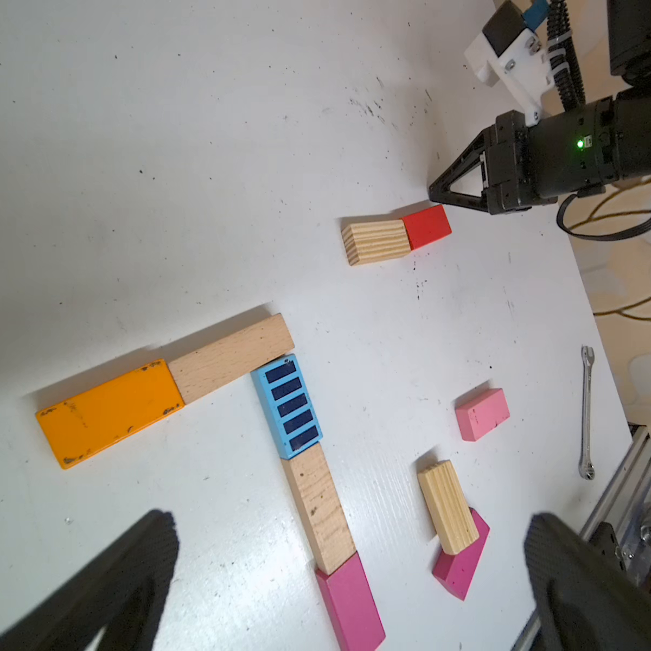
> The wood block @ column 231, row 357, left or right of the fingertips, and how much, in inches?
2.9 in left
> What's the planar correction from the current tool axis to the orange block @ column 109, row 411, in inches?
4.8 in left, 1.2 in down
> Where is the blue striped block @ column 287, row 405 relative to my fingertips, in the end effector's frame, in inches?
1.7 in left, 2.4 in down, 4.9 in forward
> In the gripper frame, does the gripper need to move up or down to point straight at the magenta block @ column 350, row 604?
down
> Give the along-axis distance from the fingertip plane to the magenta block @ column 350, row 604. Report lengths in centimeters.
about 7.1 cm
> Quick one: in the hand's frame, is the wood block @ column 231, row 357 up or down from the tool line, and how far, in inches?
1.1 in down
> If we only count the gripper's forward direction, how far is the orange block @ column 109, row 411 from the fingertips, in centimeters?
about 8.0 cm
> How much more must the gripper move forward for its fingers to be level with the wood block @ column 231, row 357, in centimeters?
about 12.5 cm
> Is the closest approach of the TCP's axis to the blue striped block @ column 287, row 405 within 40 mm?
no
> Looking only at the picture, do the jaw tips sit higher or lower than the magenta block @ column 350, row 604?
higher
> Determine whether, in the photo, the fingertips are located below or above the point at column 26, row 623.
above
